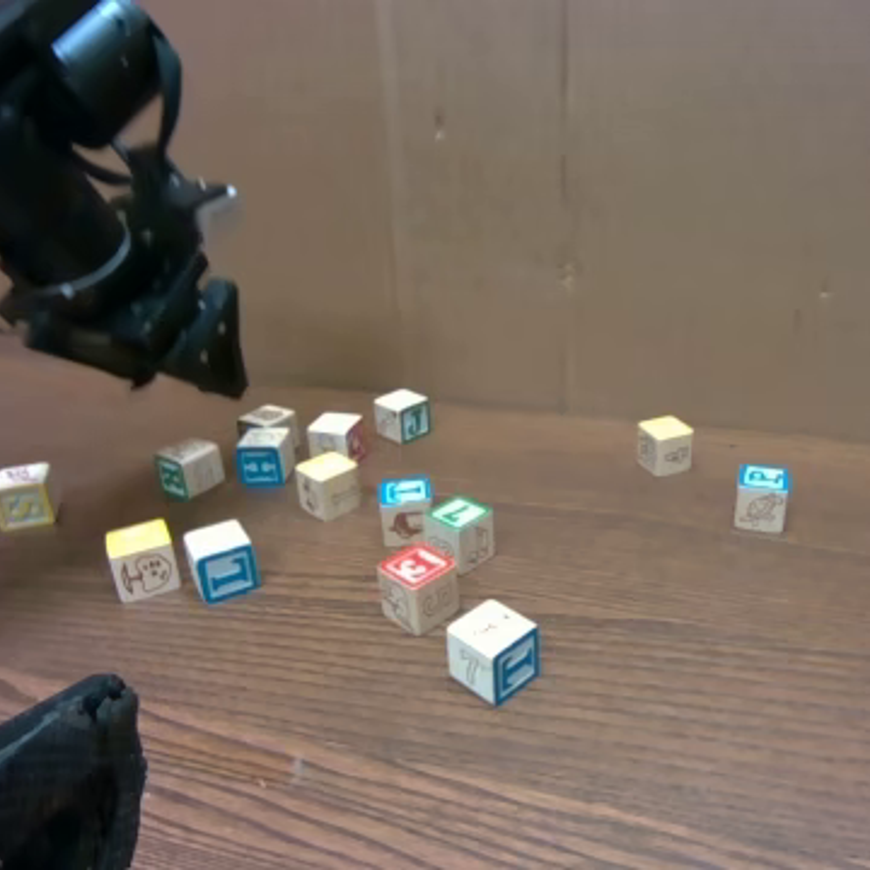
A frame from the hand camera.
Between the cream cube at pixel (138, 547) and the blue-printed white cube at pixel (494, 639), the object deeper in the scene is the cream cube.
